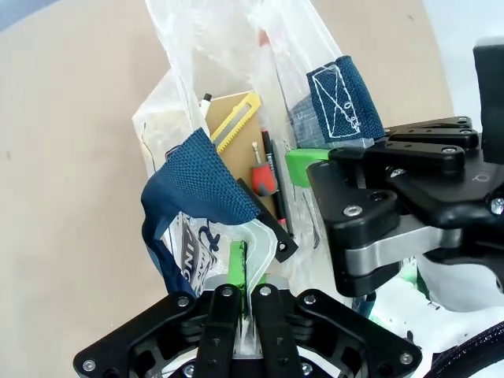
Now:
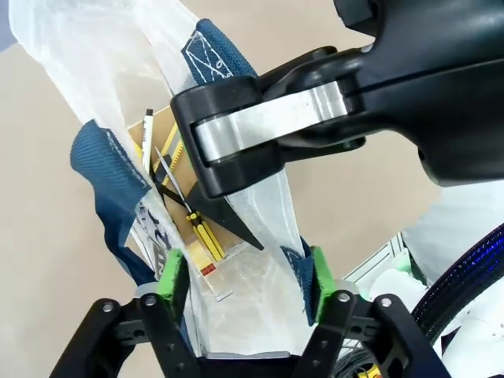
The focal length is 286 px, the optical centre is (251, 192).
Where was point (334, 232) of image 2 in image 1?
hidden
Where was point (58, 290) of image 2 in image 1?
[70, 266]
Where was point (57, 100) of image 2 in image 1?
[89, 71]
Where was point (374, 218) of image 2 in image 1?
hidden
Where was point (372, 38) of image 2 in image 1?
hidden
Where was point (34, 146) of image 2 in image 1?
[59, 116]
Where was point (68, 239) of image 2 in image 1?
[86, 215]
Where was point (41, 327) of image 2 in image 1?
[47, 299]
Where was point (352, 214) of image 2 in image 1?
hidden
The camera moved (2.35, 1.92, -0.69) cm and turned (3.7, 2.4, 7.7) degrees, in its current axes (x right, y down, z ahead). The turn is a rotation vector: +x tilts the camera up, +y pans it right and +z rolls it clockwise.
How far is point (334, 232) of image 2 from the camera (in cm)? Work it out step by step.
Match in image 1: hidden, so can't triangulate
Estimated depth ≈ 48.4 cm
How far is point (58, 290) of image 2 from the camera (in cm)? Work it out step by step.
Match in image 1: (70, 266)
Lens distortion: too large to triangulate
Estimated depth ≈ 33.1 cm
